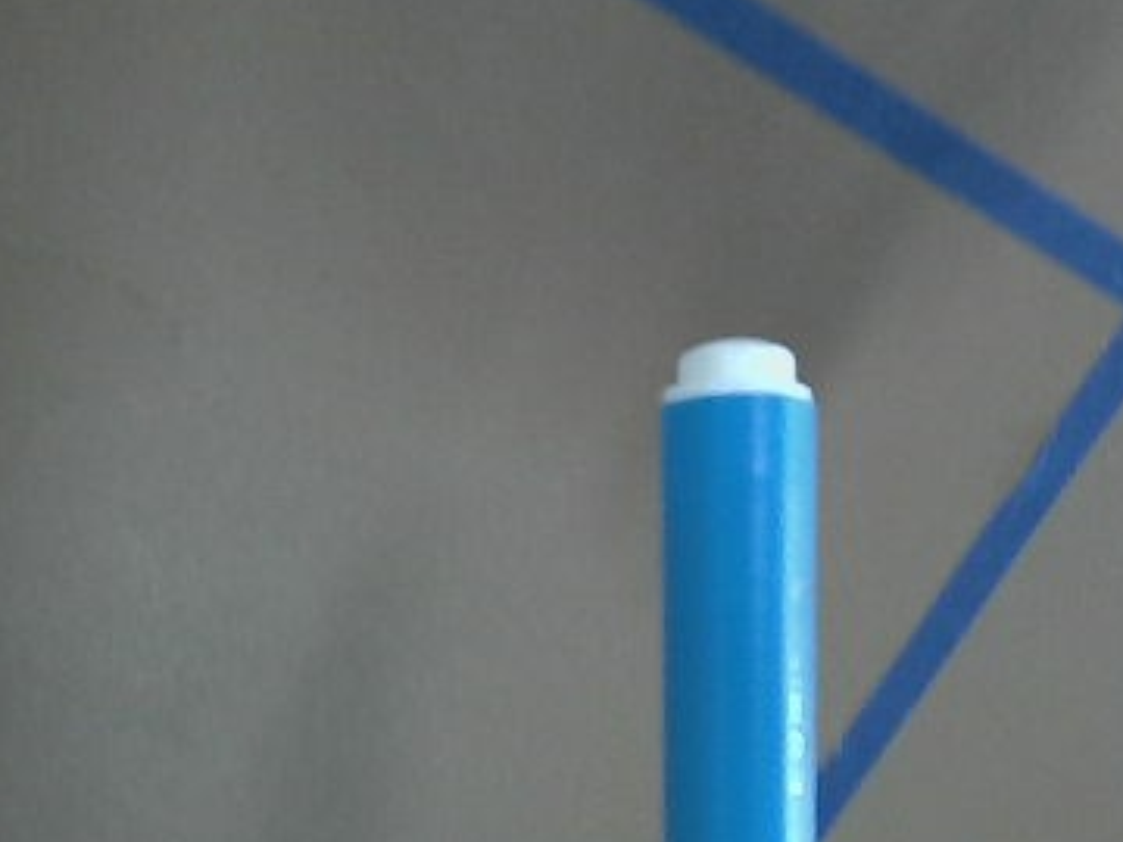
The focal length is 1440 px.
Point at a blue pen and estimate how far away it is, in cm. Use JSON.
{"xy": [740, 441], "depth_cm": 13.0}
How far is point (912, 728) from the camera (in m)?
0.301
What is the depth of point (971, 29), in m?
0.253
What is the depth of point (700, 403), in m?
0.131
